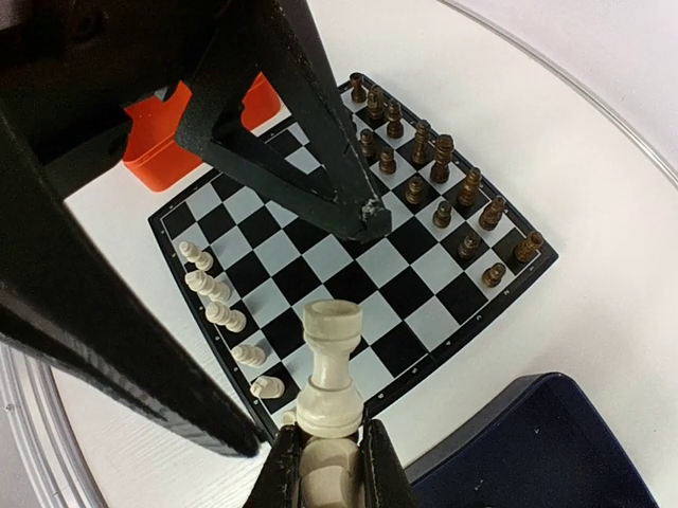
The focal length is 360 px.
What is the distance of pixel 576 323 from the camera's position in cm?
26.2

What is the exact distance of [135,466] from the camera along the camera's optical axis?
10.79 inches

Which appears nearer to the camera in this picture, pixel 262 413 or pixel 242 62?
pixel 242 62

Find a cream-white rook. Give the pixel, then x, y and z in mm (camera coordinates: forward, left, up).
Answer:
[328,356], at (81, 1, -23)

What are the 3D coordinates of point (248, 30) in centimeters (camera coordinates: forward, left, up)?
(8.5, 2.3, 6.1)

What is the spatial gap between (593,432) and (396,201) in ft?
0.829

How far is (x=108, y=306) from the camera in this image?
0.127 feet

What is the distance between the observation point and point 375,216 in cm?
10.6

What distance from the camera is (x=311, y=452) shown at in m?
0.076

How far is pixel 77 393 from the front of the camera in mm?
308

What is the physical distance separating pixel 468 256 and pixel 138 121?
0.443 meters

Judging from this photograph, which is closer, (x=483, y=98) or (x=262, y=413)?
(x=262, y=413)

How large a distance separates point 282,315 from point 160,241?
153 millimetres

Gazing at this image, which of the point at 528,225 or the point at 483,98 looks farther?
the point at 483,98

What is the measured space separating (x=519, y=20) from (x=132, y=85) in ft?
1.718

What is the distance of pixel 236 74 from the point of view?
0.095 metres

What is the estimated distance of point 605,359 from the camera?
246mm

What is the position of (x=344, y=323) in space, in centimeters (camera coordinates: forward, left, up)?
(8.0, -0.3, -1.5)
